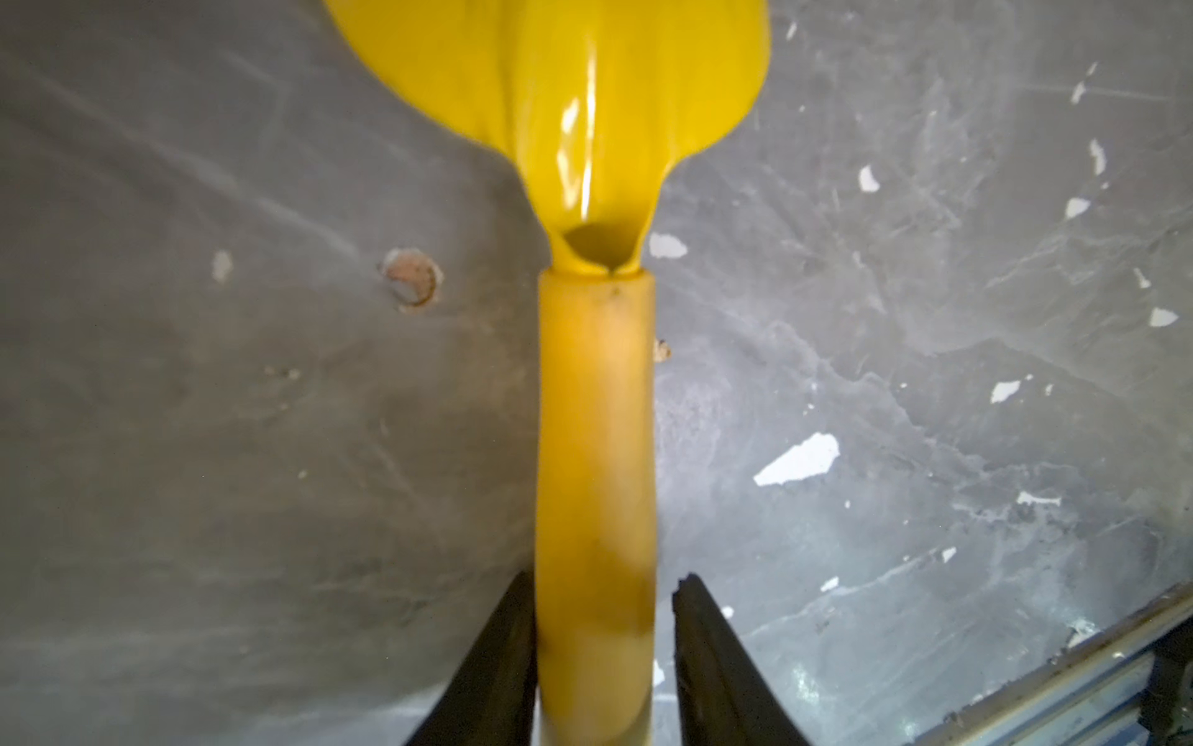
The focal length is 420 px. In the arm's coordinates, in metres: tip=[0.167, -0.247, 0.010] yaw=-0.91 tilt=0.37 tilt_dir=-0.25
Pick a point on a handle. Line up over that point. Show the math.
Handle: pixel (578, 612)
Spot straight below the gripper: (597, 597)
Offset right in the image ≈ -0.009 m
Offset up in the image ≈ 0.015 m, after correcting for the viewing angle (in raw pixels, the point is below the landing spot)
Image right, in the arm's axes = (cos(yaw), sin(yaw)) = (cos(-0.91), sin(-0.91)) = (0.614, -0.790)
Image up, in the arm's axes = (-sin(yaw), cos(yaw)) = (0.790, 0.614)
Move = offset right × image right + offset up × image up = -0.009 × (0.614, -0.790) + 0.015 × (0.790, 0.614) = (0.006, 0.016) m
New position = tip + move = (0.167, -0.247) + (0.006, 0.016) = (0.173, -0.231) m
Length of the move = √(0.006² + 0.016²) = 0.017 m
Lined up before the move (within 0.02 m)? 0.017 < 0.02, so yes
